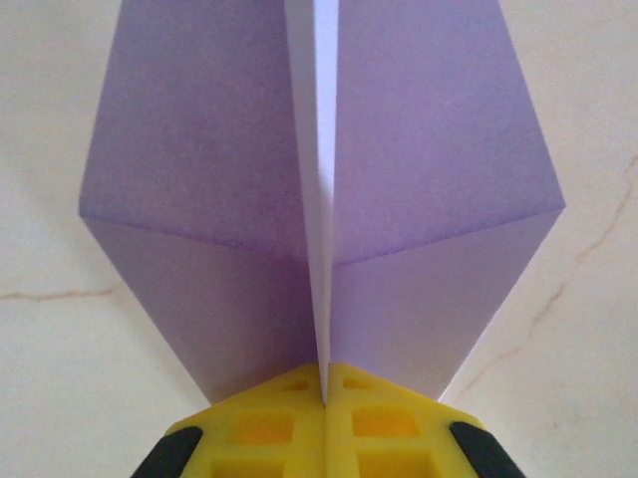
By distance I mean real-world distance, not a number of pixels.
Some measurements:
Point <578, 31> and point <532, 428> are 0.144 meters apart.
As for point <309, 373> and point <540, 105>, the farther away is point <540, 105>.
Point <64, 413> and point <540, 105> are 0.182 meters apart.
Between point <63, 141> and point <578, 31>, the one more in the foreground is point <63, 141>.
